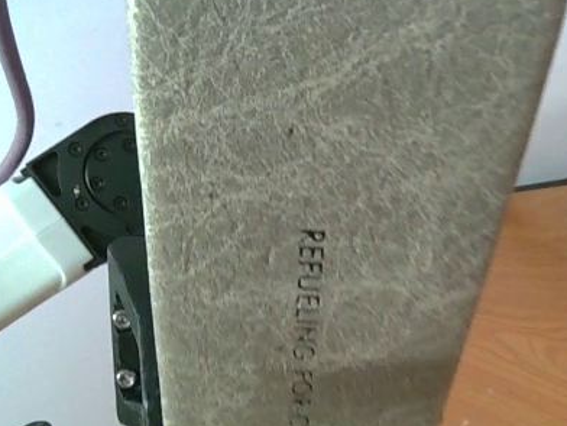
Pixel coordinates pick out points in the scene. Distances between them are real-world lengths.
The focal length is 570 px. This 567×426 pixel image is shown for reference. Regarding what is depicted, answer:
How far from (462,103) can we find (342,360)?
0.058m

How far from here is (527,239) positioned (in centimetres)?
59.1

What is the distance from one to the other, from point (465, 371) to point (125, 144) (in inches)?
14.95

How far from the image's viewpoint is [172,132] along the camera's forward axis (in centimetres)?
9.3

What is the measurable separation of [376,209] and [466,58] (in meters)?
0.029

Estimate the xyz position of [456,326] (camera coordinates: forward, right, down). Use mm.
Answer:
(112, 35, 23)

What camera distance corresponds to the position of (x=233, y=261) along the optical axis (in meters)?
0.105

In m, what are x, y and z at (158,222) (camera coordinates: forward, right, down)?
(0.101, -0.022, 0.002)

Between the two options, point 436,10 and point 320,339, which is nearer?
point 436,10

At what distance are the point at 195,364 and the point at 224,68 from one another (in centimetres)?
6.1

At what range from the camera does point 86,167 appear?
0.269 metres

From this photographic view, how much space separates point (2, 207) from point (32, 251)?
0.077 feet

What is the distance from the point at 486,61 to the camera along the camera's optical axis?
86 millimetres

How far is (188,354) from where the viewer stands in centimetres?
11.6

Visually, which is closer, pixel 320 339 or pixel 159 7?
pixel 159 7

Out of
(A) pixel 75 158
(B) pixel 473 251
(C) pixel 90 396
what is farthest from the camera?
(C) pixel 90 396

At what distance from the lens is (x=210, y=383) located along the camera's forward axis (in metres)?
0.120

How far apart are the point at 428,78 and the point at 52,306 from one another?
649 mm

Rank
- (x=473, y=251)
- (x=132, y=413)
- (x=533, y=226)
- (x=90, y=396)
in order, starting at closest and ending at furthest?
(x=473, y=251) < (x=132, y=413) < (x=533, y=226) < (x=90, y=396)

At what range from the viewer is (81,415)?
2.161ft

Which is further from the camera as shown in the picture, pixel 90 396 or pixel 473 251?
pixel 90 396

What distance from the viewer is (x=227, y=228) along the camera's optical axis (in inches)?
3.98

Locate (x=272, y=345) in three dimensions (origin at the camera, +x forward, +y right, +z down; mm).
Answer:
(115, -2, 27)
